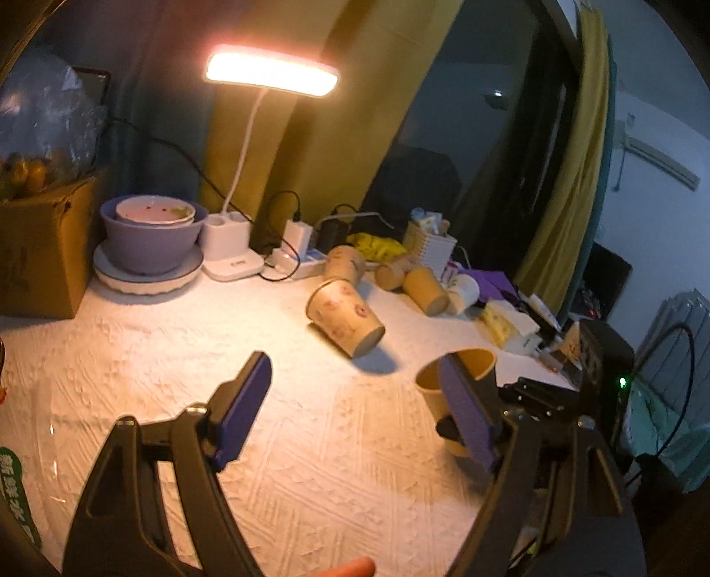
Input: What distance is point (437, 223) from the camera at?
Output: 24.4 inches
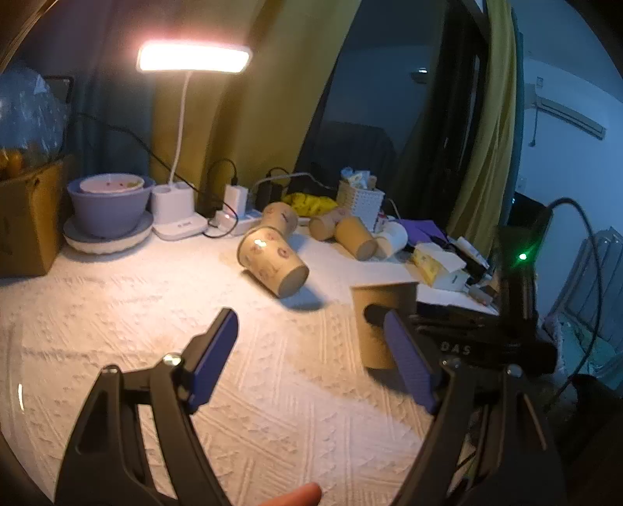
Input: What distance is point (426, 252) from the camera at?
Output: 18.2 inches
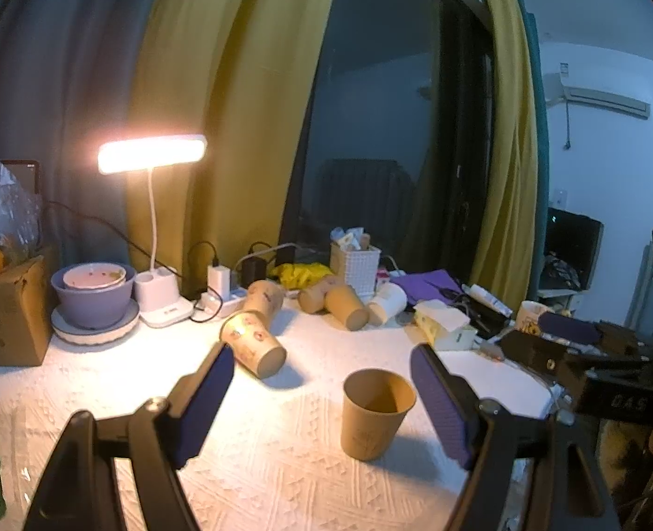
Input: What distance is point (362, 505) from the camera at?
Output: 7.5 inches
